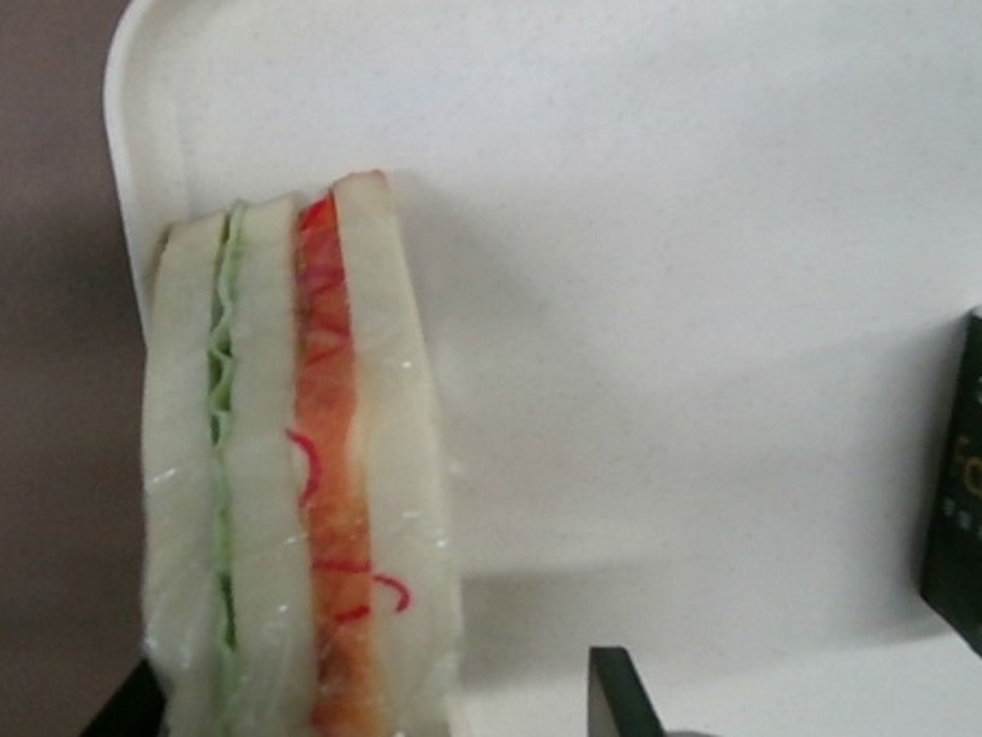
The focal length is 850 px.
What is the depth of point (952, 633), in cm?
21.1
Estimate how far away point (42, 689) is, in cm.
19.9
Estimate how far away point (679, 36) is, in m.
0.18
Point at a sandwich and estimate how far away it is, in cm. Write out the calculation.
Location: (300, 523)
Edges: (148, 517), (447, 512)
Size in pixels = √((447 − 148)² + (517 − 512)²) = 299 px
True size ≈ 4.3 cm
Depth = focal length × true size / size in pixels = 850 × 4.3 / 299 = 12.2 cm
